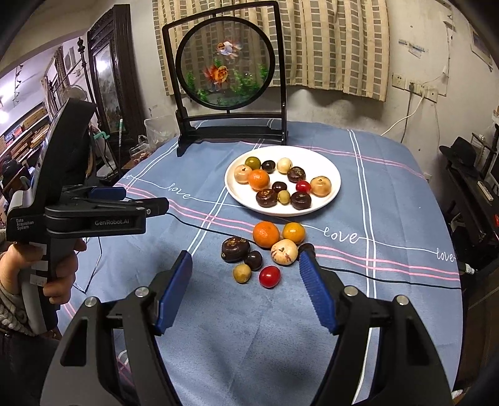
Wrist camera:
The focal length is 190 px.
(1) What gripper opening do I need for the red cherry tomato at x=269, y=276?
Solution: 34 mm
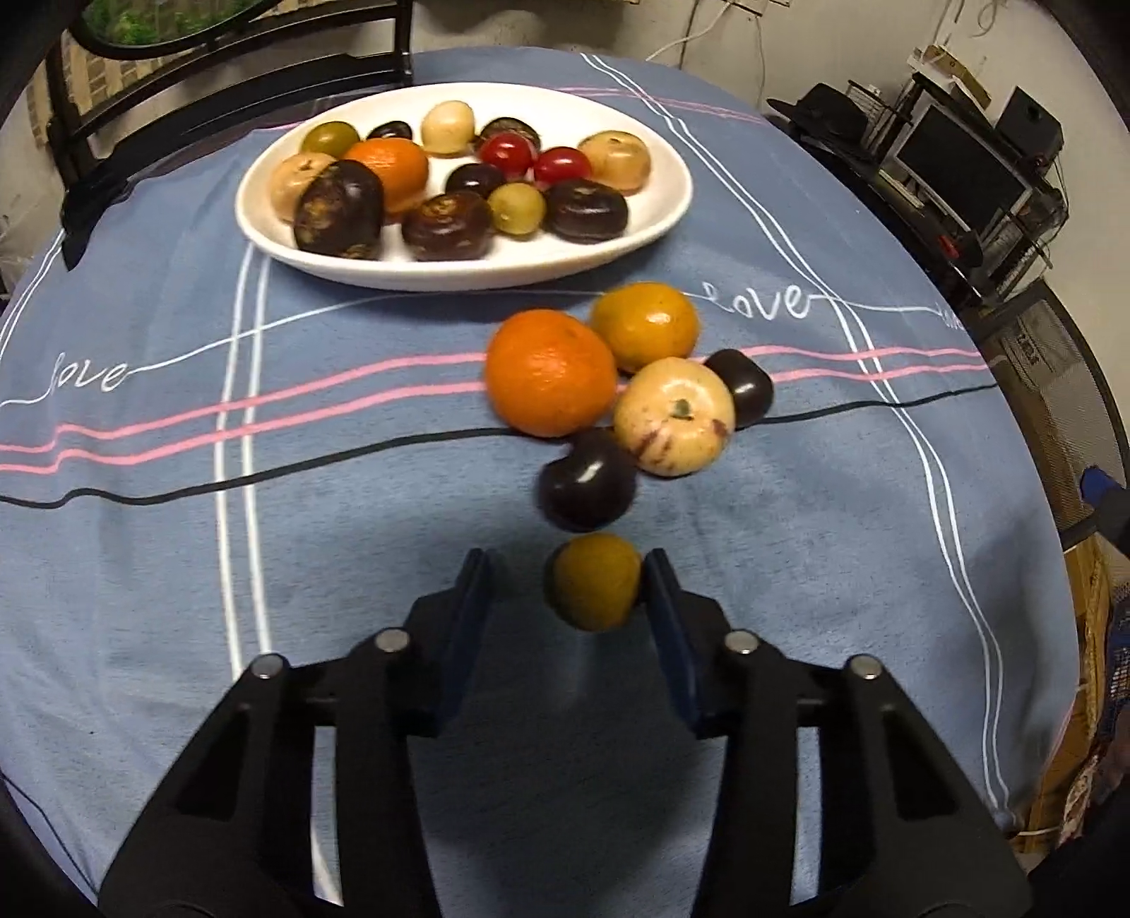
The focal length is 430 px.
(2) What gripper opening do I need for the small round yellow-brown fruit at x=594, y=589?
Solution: 27 mm
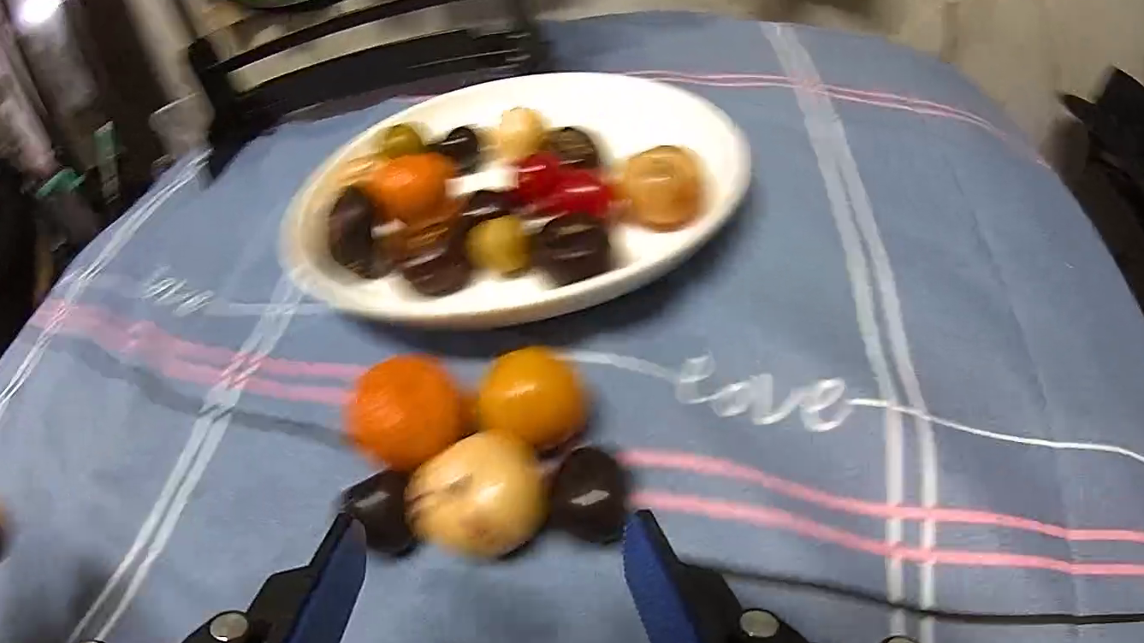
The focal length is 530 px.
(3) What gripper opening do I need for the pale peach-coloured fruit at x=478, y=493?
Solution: 46 mm
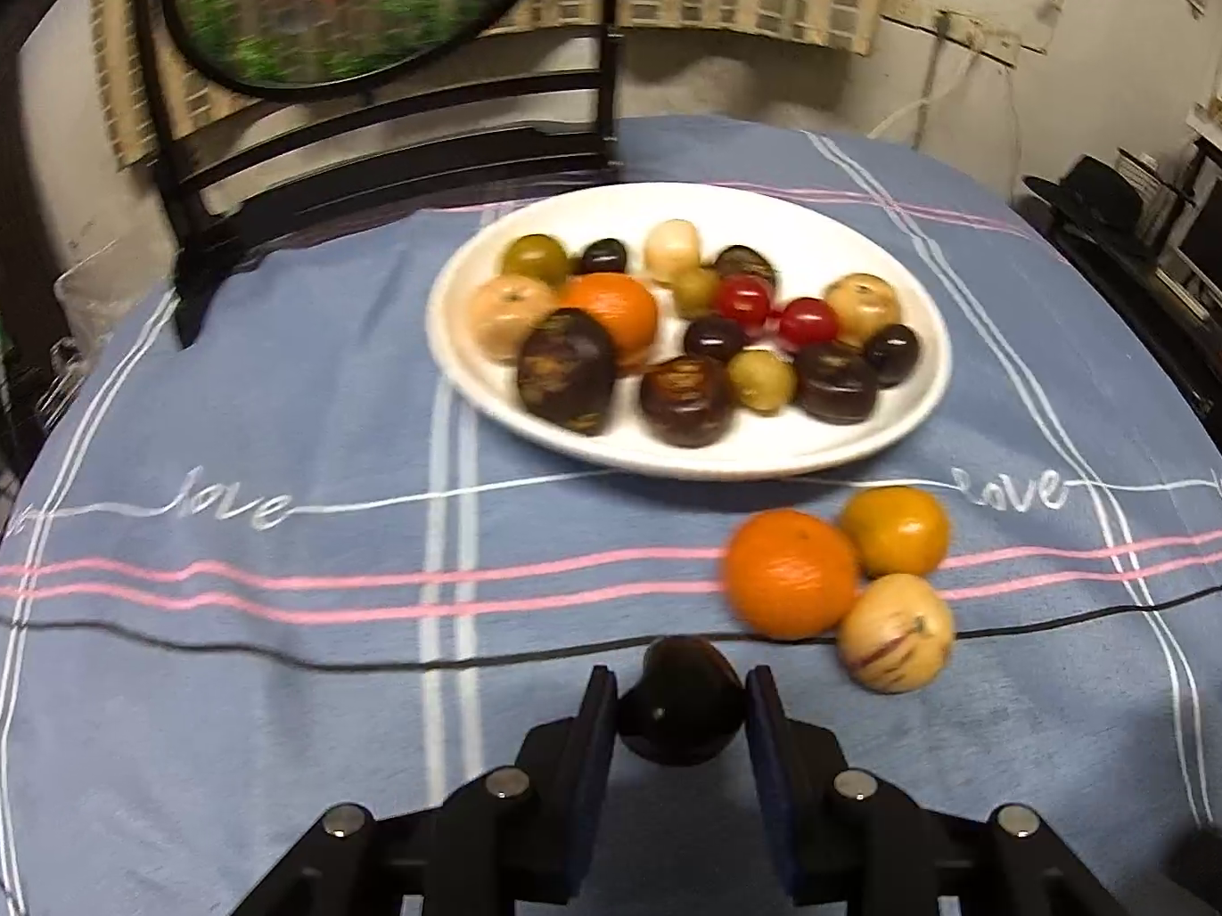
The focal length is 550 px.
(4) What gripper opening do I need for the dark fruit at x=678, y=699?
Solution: 25 mm
